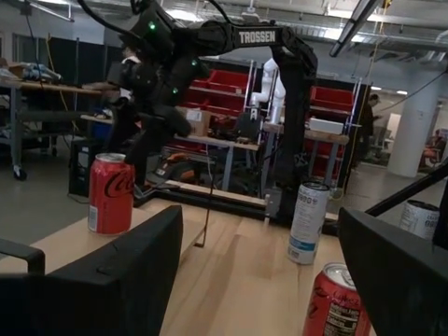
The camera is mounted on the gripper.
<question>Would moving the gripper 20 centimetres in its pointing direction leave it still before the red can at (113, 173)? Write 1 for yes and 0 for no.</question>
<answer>1</answer>
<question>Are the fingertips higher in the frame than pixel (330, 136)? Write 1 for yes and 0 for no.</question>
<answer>0</answer>
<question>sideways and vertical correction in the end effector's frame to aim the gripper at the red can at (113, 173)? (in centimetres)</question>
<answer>left by 20.8, then down by 10.6</answer>
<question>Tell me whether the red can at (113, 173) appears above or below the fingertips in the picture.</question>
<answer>above</answer>
